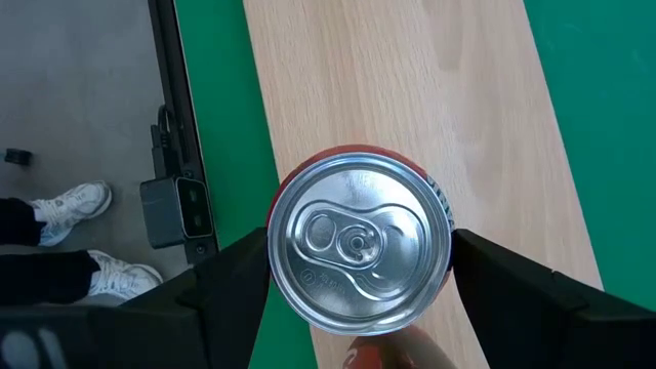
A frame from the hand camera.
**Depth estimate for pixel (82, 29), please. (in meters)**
I'd say 1.087m.

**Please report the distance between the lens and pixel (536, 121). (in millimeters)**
226mm, roughly.

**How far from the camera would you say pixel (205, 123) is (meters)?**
It's 0.271m away.

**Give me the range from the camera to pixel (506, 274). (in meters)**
That's 0.076m.

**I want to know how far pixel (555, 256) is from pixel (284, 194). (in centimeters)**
I'd say 20.5cm.

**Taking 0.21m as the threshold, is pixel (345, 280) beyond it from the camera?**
No

